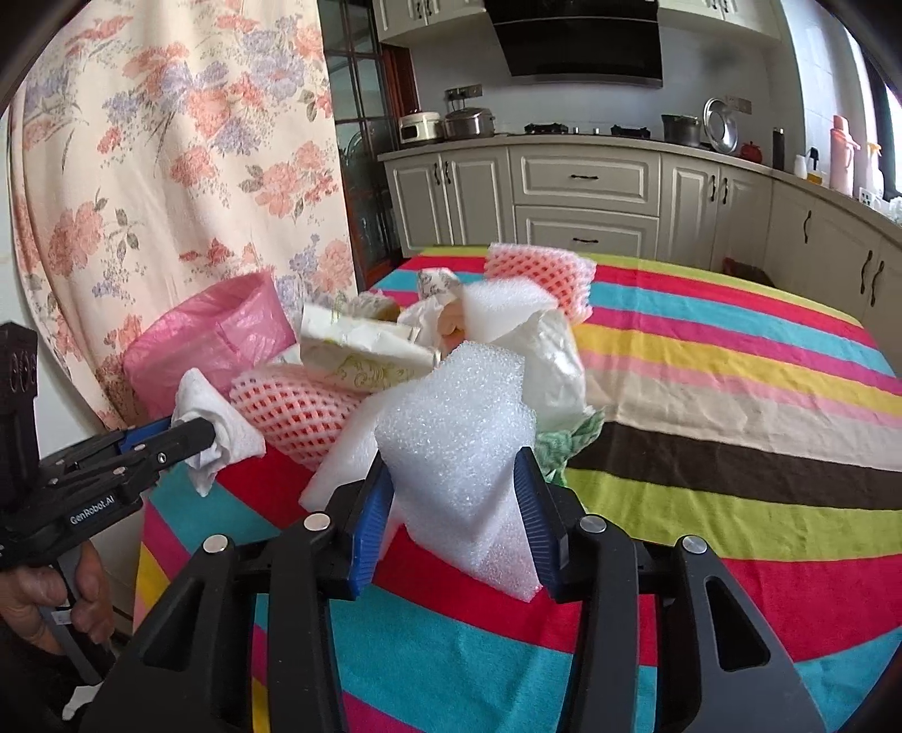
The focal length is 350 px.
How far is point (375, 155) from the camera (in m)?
1.96
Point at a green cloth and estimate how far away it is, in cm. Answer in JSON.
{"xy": [556, 449], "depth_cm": 17.6}
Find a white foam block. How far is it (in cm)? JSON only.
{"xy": [496, 306], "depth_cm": 24.3}
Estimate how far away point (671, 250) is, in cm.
136.6
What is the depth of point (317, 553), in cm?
6.7
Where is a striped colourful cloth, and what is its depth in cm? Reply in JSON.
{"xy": [725, 365], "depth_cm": 25.0}
